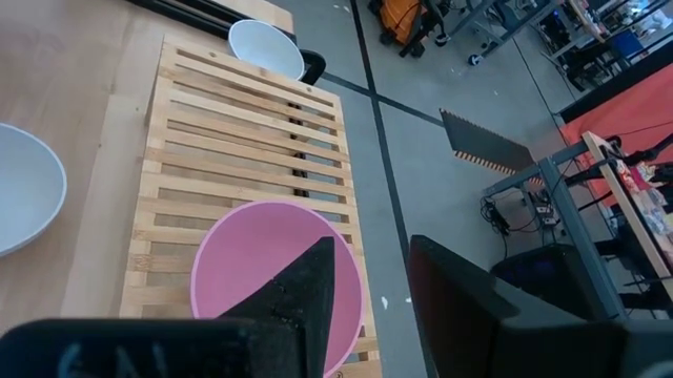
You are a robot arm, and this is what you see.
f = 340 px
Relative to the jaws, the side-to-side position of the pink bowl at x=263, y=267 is 79 mm to the left.
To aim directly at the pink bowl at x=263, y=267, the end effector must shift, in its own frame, down.
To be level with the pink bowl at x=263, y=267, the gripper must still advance 167 mm.
